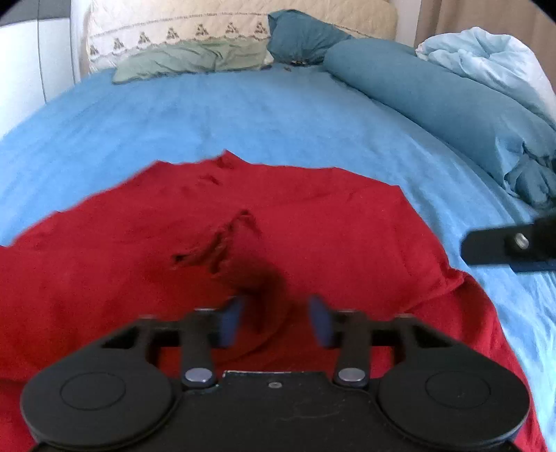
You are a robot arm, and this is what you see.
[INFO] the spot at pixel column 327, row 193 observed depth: 25.1 centimetres
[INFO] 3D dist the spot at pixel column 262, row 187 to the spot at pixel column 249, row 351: 16.5 centimetres
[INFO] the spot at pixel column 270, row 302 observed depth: 15.4 centimetres
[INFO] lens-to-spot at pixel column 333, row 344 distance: 9.2 centimetres
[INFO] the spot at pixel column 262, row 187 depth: 25.3 centimetres
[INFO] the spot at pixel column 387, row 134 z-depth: 41.5 centimetres
